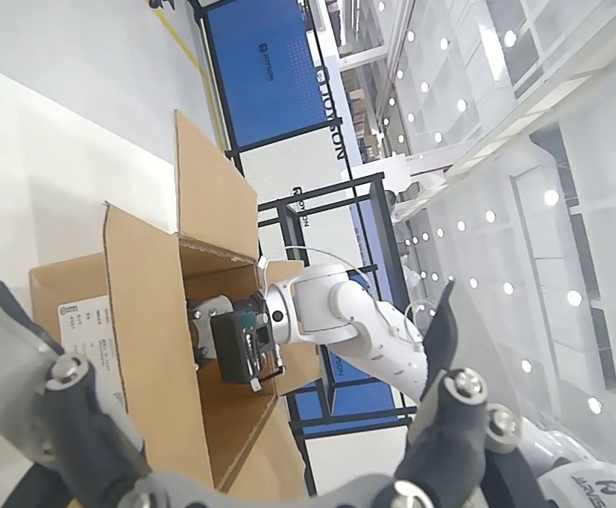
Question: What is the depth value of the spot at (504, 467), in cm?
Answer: About 7.9 centimetres.

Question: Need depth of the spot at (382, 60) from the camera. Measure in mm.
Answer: 5932 millimetres from the camera.

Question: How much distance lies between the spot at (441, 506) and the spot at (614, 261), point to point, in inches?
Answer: Close to 212.4 inches.

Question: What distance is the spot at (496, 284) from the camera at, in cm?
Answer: Estimated at 580.0 centimetres.

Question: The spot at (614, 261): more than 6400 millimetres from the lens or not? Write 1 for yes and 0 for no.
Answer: 0

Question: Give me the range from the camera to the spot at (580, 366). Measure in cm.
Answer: It's roughly 463.6 centimetres from the lens.

